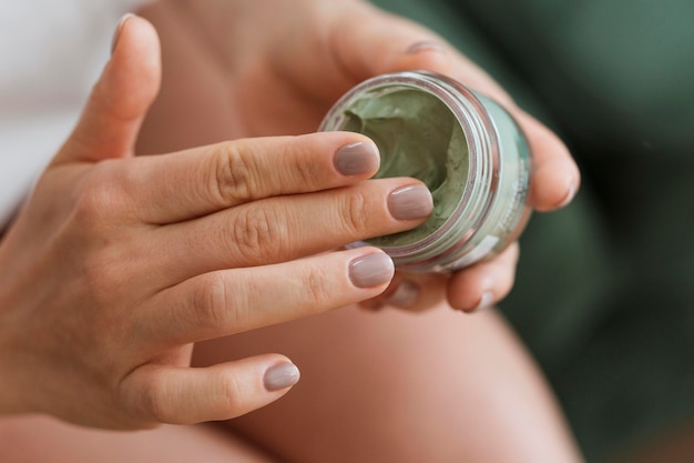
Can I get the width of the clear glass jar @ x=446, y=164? 2.4 inches
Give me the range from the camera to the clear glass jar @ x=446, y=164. 13.2 inches
